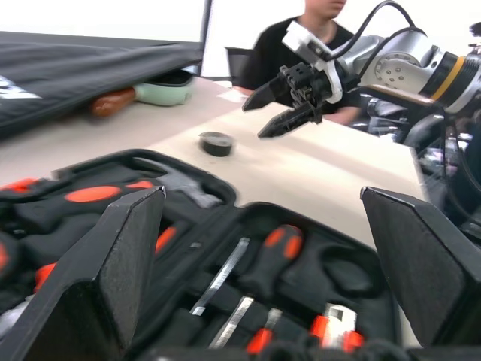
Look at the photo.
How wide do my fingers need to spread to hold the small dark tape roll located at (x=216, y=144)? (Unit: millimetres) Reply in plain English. From the image, the width of the small dark tape roll located at (x=216, y=144) is estimated at 50 mm.
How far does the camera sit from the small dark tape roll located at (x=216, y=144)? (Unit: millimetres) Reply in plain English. The estimated depth of the small dark tape roll located at (x=216, y=144) from the camera is 424 mm.
